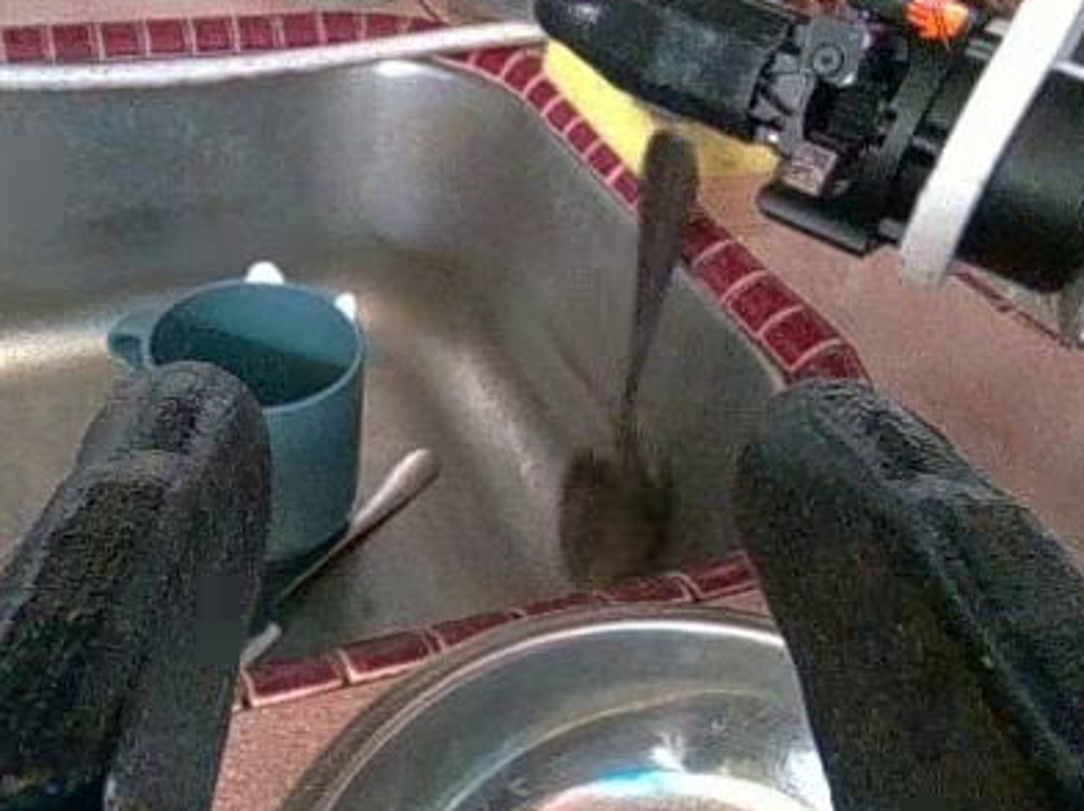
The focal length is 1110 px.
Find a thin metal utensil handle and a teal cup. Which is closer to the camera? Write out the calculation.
Thin metal utensil handle: at (671, 164), depth ≈ 36.4 cm
Teal cup: at (285, 340), depth ≈ 44.1 cm
Comparison: 36.4 < 44.1
Answer: thin metal utensil handle
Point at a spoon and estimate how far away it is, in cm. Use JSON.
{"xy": [616, 506], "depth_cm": 41.8}
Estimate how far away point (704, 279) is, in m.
0.366
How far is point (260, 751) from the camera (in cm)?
20.5
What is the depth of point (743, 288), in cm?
35.4
